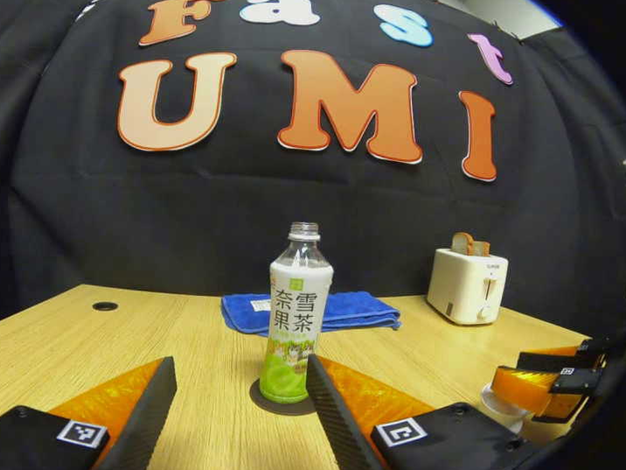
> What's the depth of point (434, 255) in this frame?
31.7 inches
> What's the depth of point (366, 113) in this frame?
27.8 inches
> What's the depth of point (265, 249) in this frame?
26.6 inches
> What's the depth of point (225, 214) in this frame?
25.2 inches
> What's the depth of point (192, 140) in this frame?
23.9 inches
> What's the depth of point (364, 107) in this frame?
27.6 inches
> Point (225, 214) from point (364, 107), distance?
20.0 inches
